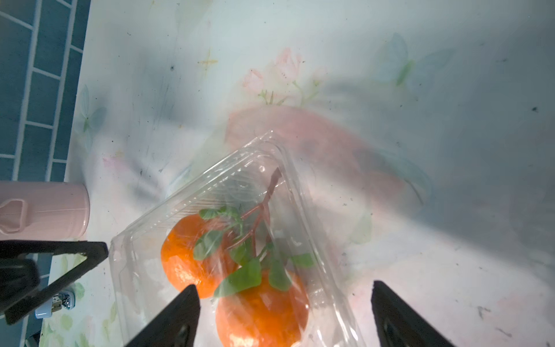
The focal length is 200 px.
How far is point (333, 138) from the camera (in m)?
0.16
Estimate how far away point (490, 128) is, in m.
0.12
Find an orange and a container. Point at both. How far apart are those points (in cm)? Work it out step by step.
Orange: pixel (186, 271), depth ≈ 14.3 cm
Container: pixel (278, 292), depth ≈ 12.6 cm
Gap across the image ≈ 6.8 cm
Depth gap = 14.3 − 12.6 = 1.7 cm
Straight-line distance = √(gap across the image² + depth gap²) = √(6.8² + 1.7²) = 7.0 cm
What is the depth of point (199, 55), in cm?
23.3
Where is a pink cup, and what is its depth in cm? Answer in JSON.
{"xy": [60, 216], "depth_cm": 30.3}
